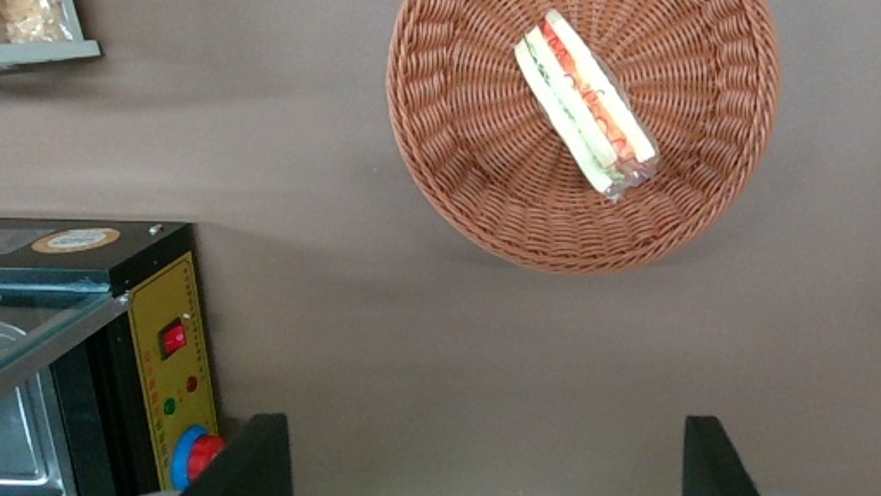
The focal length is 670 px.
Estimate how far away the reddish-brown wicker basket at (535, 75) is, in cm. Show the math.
Real size ≈ 28.8 cm
Endpoints: (389, 75), (778, 75)
Size in pixels = 778 - 389 = 389 px
Distance = focal length * real size / size in pixels = 670 * 28.8 / 389 = 49.6 cm
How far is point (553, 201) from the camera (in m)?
0.573
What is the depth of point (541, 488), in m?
0.669
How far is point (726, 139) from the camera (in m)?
0.528
